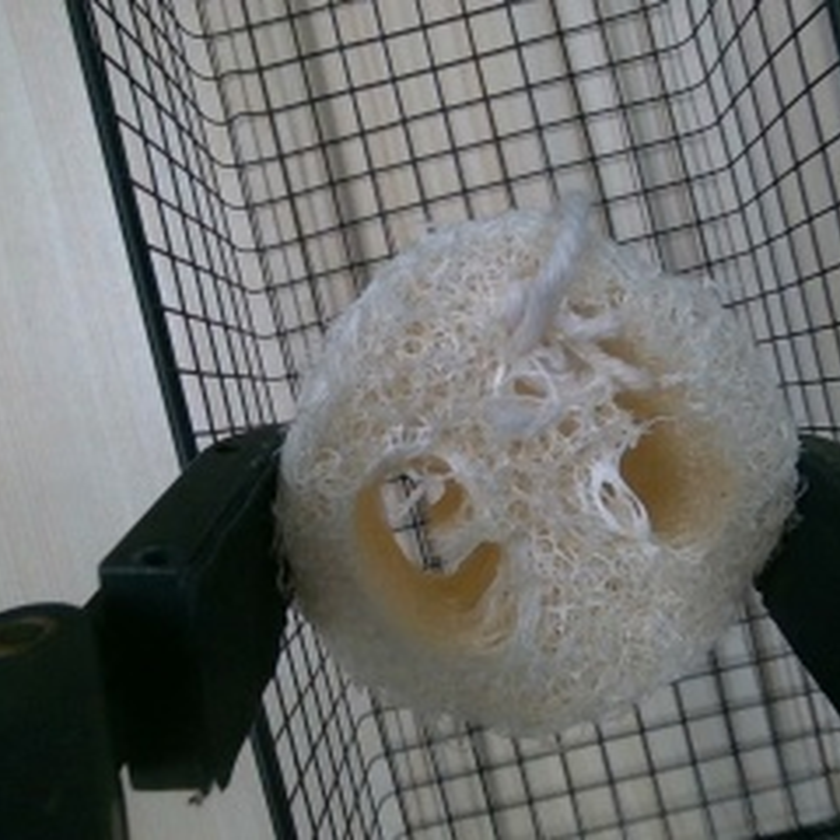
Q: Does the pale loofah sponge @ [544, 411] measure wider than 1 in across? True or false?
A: true
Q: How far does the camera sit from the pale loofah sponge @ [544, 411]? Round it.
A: roughly 7 cm
